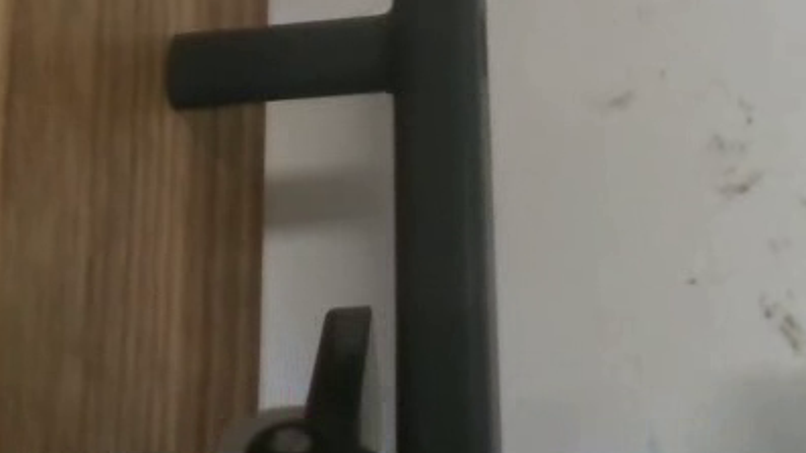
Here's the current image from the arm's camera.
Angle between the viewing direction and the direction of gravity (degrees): 18
